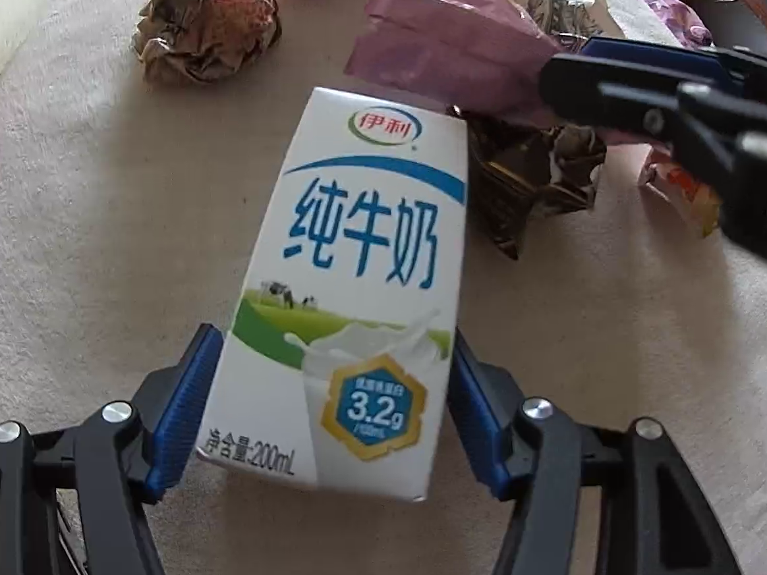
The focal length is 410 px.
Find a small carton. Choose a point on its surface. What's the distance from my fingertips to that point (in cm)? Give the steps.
Where the fingertips would meet: at (329, 333), depth ≈ 13.1 cm
Small carton: at (334, 362), depth ≈ 8.5 cm
Ahead = object depth - fingertip depth = 8.5 - 13.1 = -4.6 cm
Right of the fingertips ≈ 0.1 cm
Down from the fingertips ≈ -0.5 cm
Total distance = sqrt(ahead^2 + right^2 + down^2) = sqrt((-4.6)^2 + 0.1^2 + (-0.5)^2) = 4.6 cm
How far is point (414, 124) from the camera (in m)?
0.118
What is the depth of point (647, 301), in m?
0.136
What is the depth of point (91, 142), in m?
0.156
